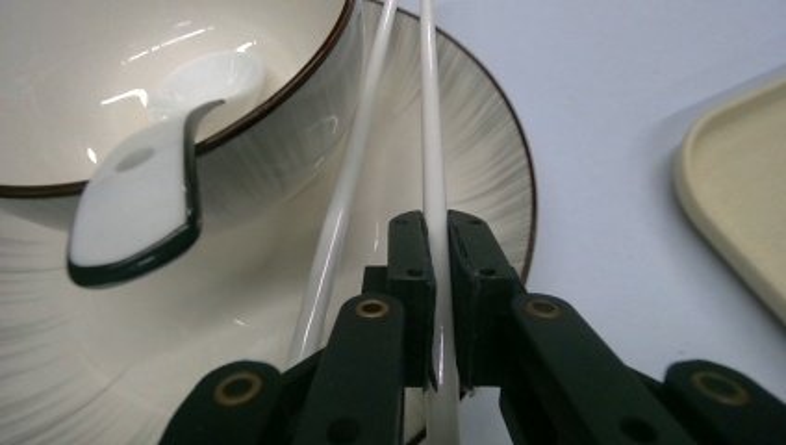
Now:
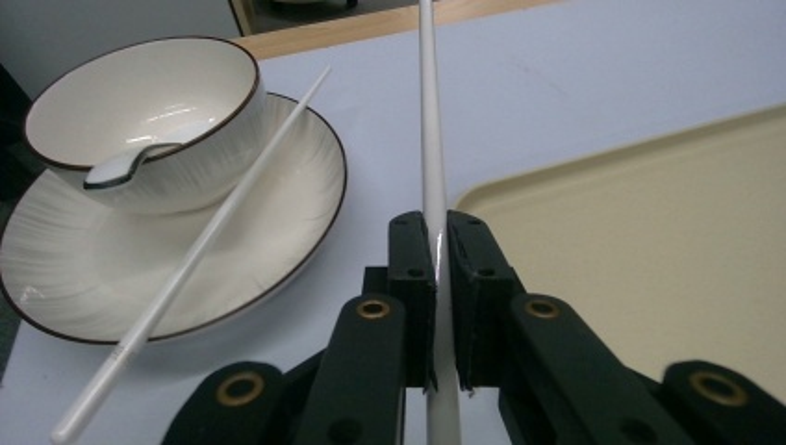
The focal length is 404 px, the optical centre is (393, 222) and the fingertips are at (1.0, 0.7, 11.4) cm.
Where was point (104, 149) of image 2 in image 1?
[70, 126]
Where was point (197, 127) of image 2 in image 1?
[217, 62]
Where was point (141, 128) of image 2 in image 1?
[122, 76]
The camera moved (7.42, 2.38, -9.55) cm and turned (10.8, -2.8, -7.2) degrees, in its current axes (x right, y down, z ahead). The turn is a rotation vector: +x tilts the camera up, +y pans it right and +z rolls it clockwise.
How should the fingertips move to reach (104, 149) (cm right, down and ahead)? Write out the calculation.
Same point in image 1: (70, 126)
Lens distortion: small
Without the rotation = (70, 126) rotated by (-10.8, 2.8, 7.2) degrees = (120, 170)
Parallax in y = 170 - 149 = 21 px
Pixels from centre = 170 - 222 = -52 px
Depth = (focal length * move down - pixels from centre * move ahead) / parallax = (404 * 2.38 - (-52) * (-9.55)) / 21 = (961.52 - 496.6) / 21 = 464.92 / 21 = 22.1 cm
Right of the camera: about -16.0 cm
Down from the camera: about -4.1 cm
From the fingertips = (right, down, depth) - fingertips = (-16.0, -4.1, 22.1) - (1.0, 0.7, 11.4) = (-17.0, -4.8, 10.7) cm
If I closed now, would that point be between the fingertips? no
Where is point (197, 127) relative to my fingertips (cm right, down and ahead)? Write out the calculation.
Same point in image 1: (217, 62)
Lens distortion: small
Without the rotation = (217, 62) rotated by (-10.8, 2.8, 7.2) degrees = (264, 129)
Parallax in x = 264 - 197 = 67 px
Pixels from centre = 264 - 393 = -129 px
Depth = (focal length * move right - pixels from centre * move ahead) / parallax = (404 * 7.42 - (-129) * (-9.55)) / 67 = (2997.68 - 1231.95) / 67 = 1765.73 / 67 = 26.4 cm
Right of the camera = (x - centre x) * depth / focal length = (197 - 393) * 26.4 / 404 = -12.8 cm
Down from the camera = (y - centre y) * depth / focal length = (127 - 222) * 26.4 / 404 = -6.2 cm
From the fingertips = (right, down, depth) - fingertips = (-12.8, -6.2, 26.4) - (1.0, 0.7, 11.4) = (-13.8, -6.9, 15.0) cm
If I closed now, would that point be between the fingertips? no
